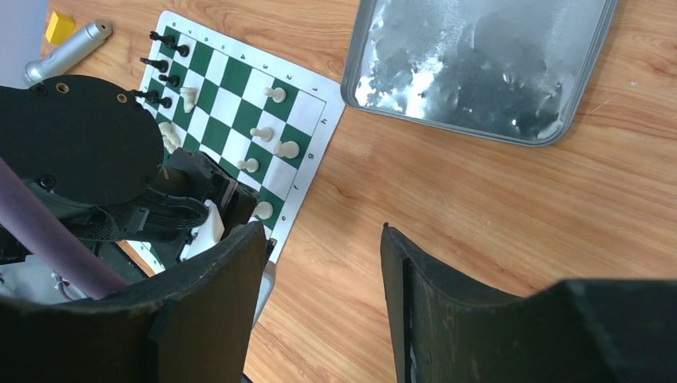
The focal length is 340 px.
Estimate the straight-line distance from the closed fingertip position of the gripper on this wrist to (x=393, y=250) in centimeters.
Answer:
4.7

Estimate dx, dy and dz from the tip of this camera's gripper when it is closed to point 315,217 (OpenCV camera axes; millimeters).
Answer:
(-14, 10, 197)

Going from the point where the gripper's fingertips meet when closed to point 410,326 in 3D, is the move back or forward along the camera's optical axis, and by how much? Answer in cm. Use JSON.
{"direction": "back", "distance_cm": 6.2}

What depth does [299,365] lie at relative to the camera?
35.7 centimetres

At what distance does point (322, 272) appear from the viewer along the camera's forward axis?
34.2cm

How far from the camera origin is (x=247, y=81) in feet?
1.282

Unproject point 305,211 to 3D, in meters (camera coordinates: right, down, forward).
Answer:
(-0.031, 0.022, 0.353)

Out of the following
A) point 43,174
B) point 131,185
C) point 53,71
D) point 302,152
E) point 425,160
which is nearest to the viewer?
point 43,174

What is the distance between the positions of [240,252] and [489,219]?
0.709 ft

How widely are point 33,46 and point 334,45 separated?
0.720m

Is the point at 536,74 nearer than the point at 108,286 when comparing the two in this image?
No

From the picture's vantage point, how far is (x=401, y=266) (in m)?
0.095

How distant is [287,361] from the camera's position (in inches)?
14.39

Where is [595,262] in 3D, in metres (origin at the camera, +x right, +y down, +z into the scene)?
(0.178, 0.050, 0.231)

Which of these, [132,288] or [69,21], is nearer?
[132,288]

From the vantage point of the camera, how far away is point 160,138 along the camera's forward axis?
16.3 cm

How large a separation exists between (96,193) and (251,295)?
0.266 ft

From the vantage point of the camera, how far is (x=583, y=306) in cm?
3.2

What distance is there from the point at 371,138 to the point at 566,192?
0.518 feet

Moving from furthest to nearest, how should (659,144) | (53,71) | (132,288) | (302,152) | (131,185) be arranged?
1. (53,71)
2. (302,152)
3. (659,144)
4. (131,185)
5. (132,288)

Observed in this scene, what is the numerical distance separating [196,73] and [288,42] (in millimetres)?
147

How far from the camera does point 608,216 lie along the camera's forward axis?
228mm

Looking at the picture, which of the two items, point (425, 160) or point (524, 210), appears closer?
point (524, 210)

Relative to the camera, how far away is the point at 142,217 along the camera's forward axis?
0.218m

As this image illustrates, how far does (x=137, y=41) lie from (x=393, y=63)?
41.6 cm

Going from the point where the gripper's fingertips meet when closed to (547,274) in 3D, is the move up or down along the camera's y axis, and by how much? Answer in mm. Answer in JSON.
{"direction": "down", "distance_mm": 44}

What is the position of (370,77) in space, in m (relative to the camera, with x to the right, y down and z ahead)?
(0.032, -0.102, 0.311)
